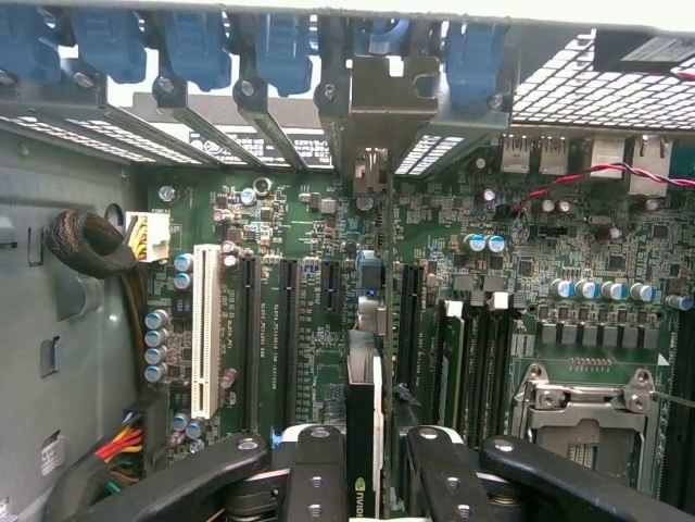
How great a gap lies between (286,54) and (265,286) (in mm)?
142

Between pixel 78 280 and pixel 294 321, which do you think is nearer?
pixel 78 280

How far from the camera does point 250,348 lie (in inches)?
8.65

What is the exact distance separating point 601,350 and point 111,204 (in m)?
0.252

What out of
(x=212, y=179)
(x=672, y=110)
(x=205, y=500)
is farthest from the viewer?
(x=212, y=179)

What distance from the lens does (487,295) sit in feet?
0.674

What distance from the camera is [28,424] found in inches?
6.04

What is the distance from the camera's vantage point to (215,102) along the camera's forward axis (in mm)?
109

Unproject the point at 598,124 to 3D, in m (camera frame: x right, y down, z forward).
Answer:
(0.104, -0.058, 0.174)

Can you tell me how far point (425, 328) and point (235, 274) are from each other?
3.96 inches

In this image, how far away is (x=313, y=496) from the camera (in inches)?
3.06

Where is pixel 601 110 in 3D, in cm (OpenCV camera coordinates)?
(9.3, -5.7, 15.5)

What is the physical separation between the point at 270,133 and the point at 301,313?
108 millimetres

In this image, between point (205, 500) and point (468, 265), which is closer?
point (205, 500)

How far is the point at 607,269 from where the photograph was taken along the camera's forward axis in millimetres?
216

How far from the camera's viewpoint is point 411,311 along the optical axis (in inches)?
8.48

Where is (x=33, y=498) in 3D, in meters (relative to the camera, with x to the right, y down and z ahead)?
(-0.116, 0.086, 0.157)

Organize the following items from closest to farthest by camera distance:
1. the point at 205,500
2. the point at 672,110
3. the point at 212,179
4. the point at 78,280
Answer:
the point at 205,500, the point at 672,110, the point at 78,280, the point at 212,179

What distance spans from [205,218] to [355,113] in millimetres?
136

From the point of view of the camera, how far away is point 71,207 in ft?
0.555

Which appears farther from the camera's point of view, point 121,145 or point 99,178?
point 99,178

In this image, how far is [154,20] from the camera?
9.5 centimetres

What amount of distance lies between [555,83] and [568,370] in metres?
0.151
